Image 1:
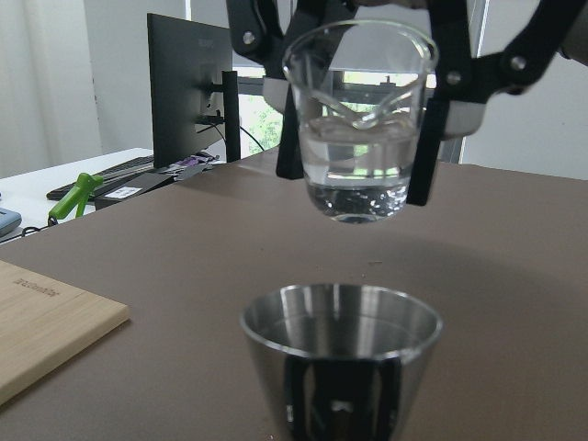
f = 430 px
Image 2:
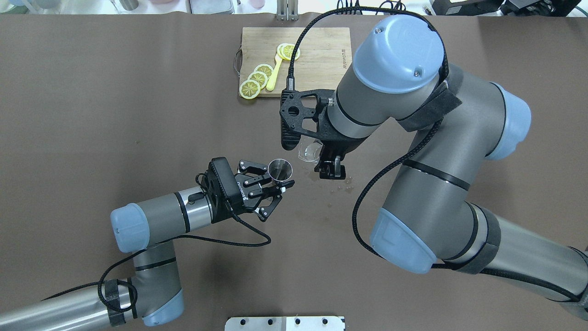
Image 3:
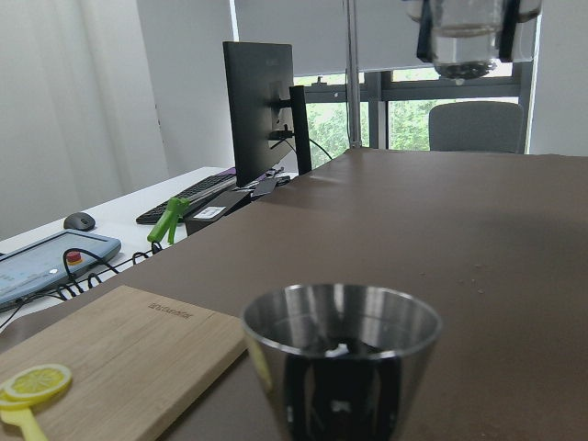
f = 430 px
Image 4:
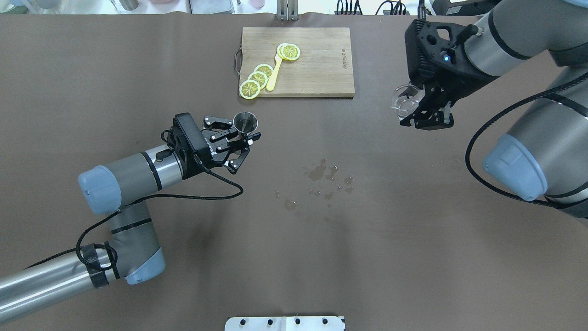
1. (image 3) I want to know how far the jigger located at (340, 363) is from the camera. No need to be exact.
It's 6 inches away.
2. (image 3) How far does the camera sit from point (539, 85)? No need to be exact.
That's 83 inches.
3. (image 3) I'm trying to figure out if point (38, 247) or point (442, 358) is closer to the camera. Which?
The closer one is point (442, 358).
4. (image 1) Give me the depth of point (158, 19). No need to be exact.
Its depth is about 34 inches.
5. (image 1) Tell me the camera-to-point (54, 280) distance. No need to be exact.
Its depth is about 20 inches.
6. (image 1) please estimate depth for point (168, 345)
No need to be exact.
Estimated at 17 inches.
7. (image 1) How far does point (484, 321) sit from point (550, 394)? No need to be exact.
Close to 5 inches.
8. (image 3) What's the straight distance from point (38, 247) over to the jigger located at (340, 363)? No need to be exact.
About 42 inches, straight-line.
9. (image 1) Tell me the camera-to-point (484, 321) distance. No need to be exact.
Looks like 19 inches.
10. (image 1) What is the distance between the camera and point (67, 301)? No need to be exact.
Estimated at 18 inches.
